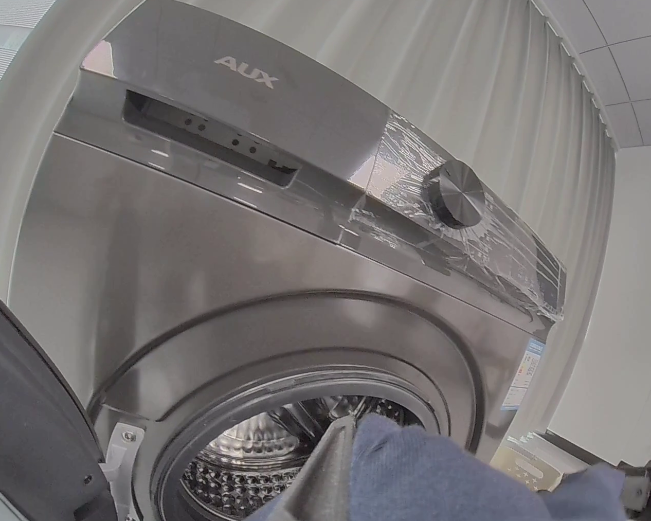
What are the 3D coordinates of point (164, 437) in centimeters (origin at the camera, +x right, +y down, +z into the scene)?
(-12.8, 13.2, 16.5)

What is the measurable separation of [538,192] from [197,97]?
4.877 ft

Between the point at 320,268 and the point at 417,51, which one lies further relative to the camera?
the point at 417,51

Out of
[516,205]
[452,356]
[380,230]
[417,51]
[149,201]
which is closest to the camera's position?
[149,201]

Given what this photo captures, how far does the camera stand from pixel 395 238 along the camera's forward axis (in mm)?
196

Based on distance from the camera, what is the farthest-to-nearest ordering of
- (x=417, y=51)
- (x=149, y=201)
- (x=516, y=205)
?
(x=516, y=205), (x=417, y=51), (x=149, y=201)

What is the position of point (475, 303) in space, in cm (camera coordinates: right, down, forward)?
(14.8, 4.1, 23.6)

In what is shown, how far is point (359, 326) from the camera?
208mm

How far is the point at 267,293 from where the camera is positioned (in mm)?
176

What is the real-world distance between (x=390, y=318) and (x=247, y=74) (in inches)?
8.22

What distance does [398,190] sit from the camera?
18.9 cm

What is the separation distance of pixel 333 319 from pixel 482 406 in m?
0.243

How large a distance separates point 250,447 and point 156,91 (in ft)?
1.973

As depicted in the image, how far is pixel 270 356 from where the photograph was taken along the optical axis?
189 mm

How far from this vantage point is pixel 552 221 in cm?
115.6

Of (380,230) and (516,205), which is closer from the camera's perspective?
(380,230)

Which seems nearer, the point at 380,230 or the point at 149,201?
the point at 149,201

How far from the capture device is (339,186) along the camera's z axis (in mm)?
175

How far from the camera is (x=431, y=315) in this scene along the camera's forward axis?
221 millimetres

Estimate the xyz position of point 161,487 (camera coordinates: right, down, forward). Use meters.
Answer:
(-0.147, 0.187, 0.162)

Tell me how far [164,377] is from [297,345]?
10.0 centimetres

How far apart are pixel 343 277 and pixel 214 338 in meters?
0.100

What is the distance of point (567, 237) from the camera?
1255mm
